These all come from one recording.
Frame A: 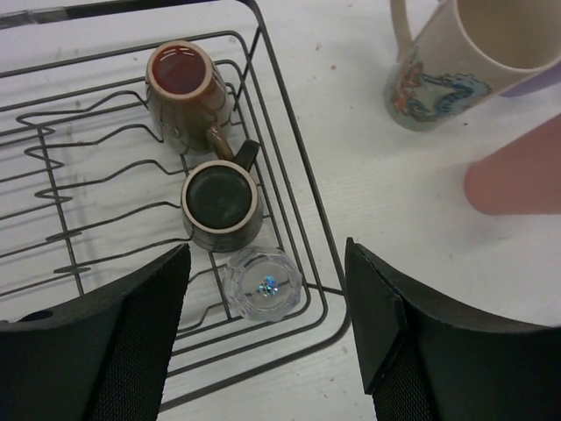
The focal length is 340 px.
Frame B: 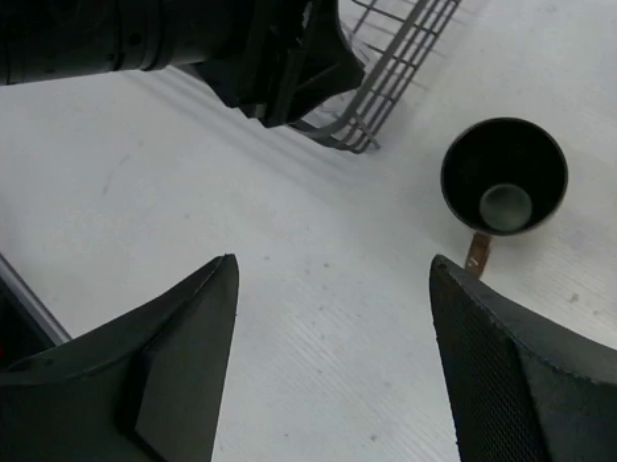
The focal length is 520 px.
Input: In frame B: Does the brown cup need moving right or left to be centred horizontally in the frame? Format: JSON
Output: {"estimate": "left"}
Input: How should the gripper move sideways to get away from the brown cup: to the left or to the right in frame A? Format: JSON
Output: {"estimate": "right"}
